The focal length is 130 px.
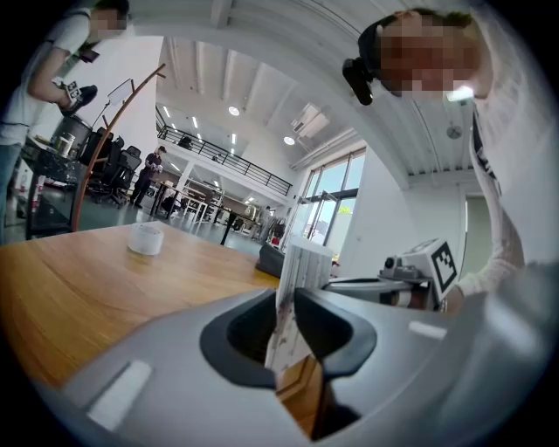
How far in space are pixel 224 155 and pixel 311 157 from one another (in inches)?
151.42

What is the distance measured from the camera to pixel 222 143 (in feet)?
16.673

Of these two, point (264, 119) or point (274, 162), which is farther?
point (274, 162)

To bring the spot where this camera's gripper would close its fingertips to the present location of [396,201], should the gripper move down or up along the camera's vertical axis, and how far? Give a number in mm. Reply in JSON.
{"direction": "up", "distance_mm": 506}

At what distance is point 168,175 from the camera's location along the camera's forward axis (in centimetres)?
448.2

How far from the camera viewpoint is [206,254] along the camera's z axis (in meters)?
0.525

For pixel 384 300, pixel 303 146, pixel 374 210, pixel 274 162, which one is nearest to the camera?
pixel 384 300

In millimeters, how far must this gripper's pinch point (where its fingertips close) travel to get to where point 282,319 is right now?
42

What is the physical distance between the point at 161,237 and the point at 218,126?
20.887 feet

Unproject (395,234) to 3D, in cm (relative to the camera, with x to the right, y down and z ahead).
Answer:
(209.2, 19.7, 200.4)

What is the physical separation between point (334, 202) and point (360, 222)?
1524mm

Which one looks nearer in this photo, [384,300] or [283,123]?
[384,300]

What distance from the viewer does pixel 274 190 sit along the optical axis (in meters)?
6.246

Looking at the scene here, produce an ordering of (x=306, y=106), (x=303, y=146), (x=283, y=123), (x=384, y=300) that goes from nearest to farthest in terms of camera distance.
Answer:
(x=384, y=300), (x=306, y=106), (x=283, y=123), (x=303, y=146)

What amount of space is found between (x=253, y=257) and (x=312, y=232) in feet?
10.886

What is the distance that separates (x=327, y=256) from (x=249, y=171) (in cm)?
623.3

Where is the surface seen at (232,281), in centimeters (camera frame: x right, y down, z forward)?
(-15.9, 18.8, 39.3)

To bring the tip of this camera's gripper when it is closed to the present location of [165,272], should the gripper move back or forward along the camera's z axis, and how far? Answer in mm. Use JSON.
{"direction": "forward", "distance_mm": 154}

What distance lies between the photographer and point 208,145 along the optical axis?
487.5 cm

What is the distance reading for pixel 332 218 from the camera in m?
4.026

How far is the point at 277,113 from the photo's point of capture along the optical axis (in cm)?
421.4

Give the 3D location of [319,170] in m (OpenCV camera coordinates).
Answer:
(1.664, -2.388, 5.567)

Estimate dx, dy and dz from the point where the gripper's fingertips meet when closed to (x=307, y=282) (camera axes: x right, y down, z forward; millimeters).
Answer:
(17, 6, 16)

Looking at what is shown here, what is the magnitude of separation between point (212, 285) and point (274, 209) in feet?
21.412

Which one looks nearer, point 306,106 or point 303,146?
point 306,106

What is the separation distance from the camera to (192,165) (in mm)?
4600

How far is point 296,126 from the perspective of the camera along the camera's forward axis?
162.70 inches
